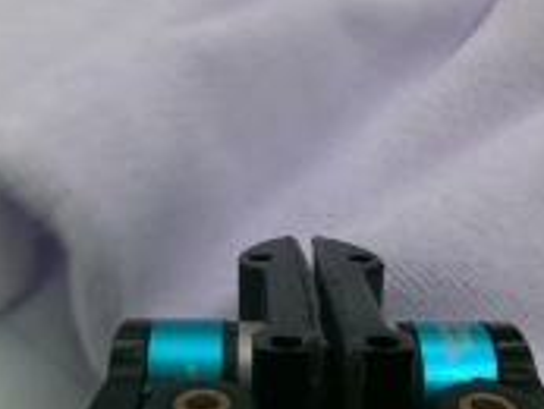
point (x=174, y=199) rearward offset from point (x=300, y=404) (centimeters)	4.8
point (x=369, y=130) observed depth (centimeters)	16.7
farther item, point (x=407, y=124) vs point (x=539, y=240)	point (x=407, y=124)
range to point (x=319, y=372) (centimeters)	8.1
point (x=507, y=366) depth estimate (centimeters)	8.1
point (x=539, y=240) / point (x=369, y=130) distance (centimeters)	4.9
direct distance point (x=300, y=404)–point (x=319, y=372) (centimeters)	0.5
